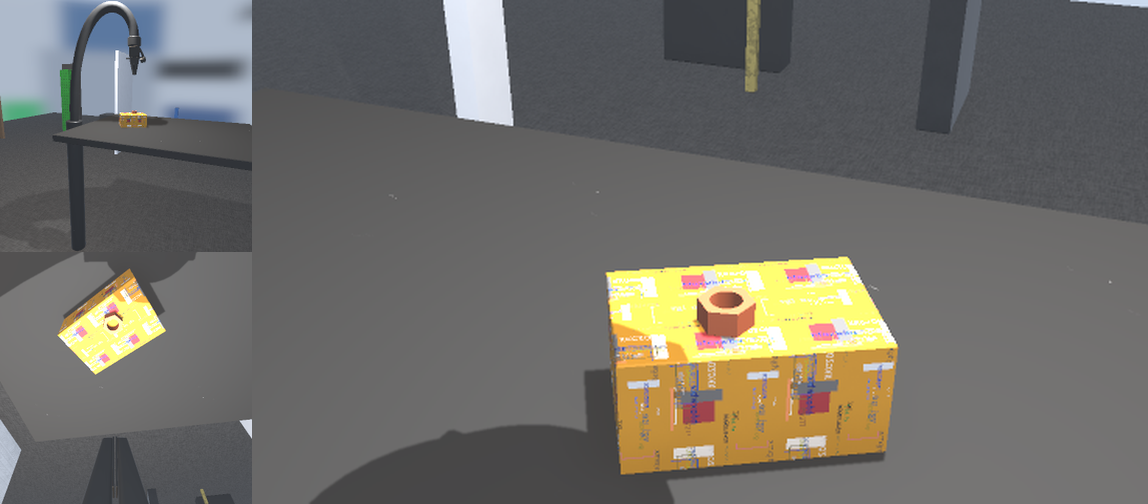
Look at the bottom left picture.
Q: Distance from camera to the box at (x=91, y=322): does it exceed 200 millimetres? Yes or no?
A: yes
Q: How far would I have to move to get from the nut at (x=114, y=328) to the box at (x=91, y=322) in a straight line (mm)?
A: 35 millimetres
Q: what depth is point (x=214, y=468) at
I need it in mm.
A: 2360 millimetres
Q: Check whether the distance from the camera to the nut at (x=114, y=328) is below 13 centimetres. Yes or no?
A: no
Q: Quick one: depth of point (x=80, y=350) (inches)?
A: 12.6 inches
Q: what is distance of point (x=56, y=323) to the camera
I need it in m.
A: 0.356 metres
